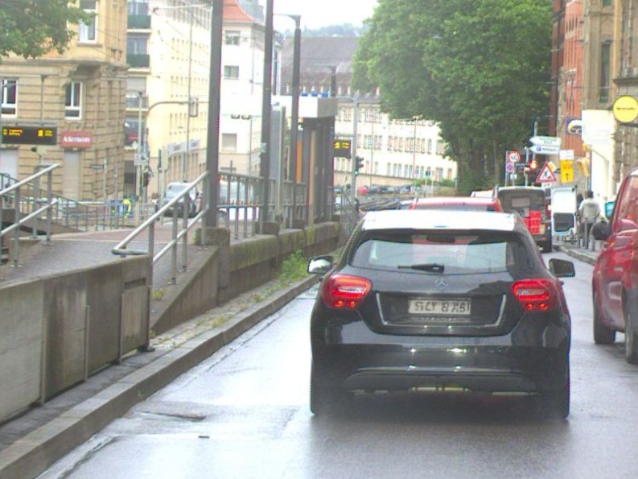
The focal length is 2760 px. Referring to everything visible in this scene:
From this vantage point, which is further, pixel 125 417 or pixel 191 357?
pixel 191 357

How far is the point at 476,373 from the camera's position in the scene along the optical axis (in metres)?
17.8

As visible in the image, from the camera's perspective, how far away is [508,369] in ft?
58.2

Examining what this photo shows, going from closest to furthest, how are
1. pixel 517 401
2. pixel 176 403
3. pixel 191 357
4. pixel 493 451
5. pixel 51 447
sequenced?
1. pixel 51 447
2. pixel 493 451
3. pixel 517 401
4. pixel 176 403
5. pixel 191 357

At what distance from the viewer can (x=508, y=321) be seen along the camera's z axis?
17546 mm

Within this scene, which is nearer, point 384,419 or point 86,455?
point 86,455

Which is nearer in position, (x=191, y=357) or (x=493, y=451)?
(x=493, y=451)

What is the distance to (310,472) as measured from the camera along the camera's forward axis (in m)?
15.5

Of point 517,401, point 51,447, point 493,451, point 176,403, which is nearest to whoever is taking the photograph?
point 51,447

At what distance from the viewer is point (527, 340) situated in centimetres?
1774

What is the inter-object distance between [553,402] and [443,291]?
1.01m

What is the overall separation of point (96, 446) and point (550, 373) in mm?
3256

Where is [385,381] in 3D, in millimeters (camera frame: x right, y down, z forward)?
(432, 912, 17835)

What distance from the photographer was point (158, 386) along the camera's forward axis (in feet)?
64.2

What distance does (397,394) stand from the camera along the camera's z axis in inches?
703

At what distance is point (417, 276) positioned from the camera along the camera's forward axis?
17.9m

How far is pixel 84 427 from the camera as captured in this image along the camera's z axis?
16318 millimetres

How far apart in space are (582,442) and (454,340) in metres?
1.06

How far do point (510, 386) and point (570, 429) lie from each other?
1.99 feet

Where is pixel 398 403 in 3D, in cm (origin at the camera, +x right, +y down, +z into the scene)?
(52, 106, 1800)

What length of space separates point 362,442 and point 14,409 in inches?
124

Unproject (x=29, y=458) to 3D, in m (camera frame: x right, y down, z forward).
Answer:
(-1.52, 1.14, 14.53)

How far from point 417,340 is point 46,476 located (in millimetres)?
4181
